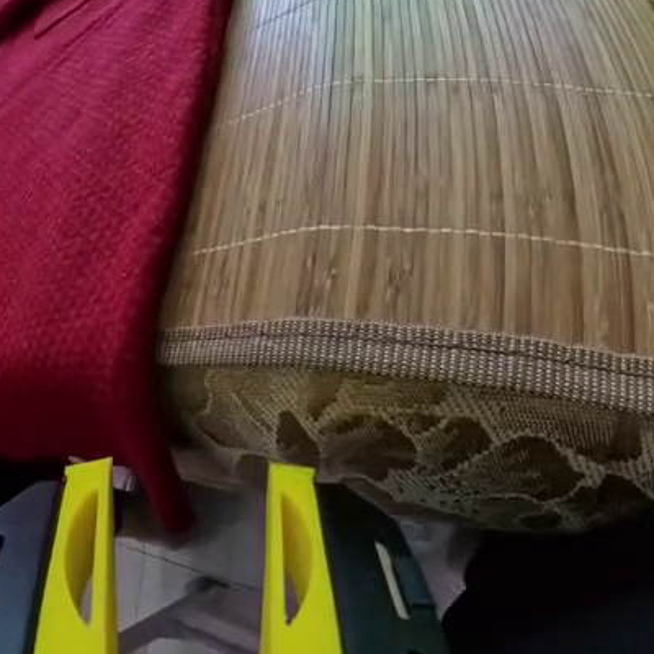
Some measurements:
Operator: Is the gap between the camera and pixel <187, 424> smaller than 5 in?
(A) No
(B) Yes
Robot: A
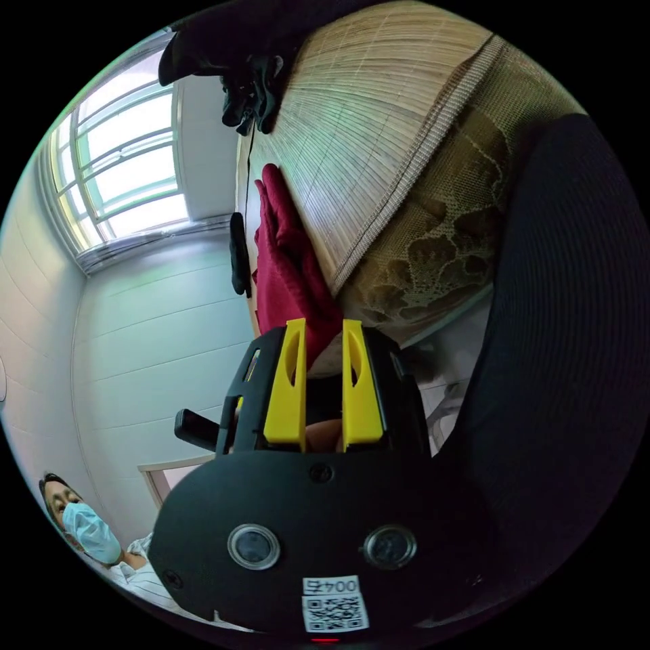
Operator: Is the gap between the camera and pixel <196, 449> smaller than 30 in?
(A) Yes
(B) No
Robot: B
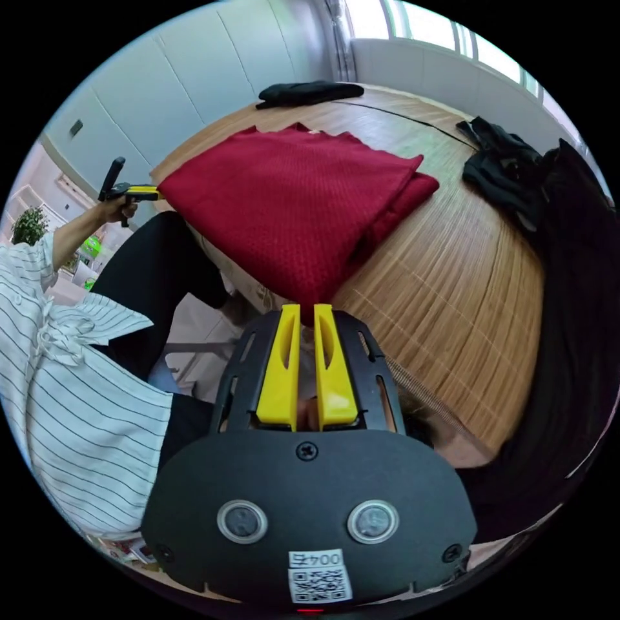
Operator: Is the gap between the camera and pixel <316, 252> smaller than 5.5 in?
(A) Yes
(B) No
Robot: B
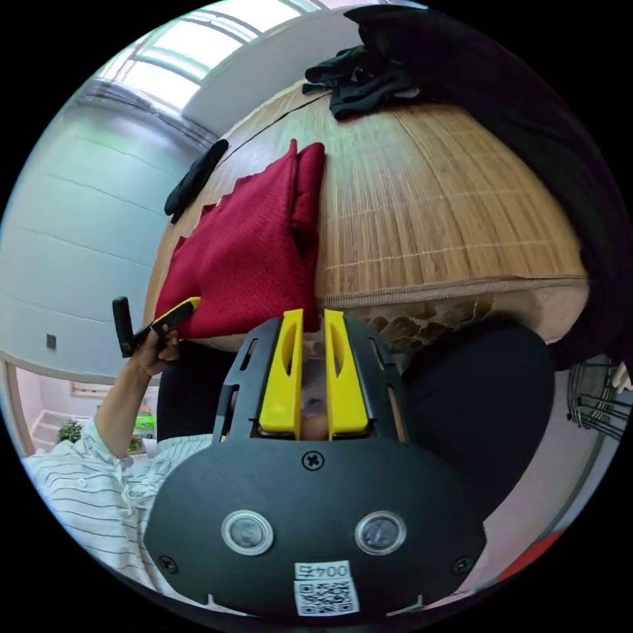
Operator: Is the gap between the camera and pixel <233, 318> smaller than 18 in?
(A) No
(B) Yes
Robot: B
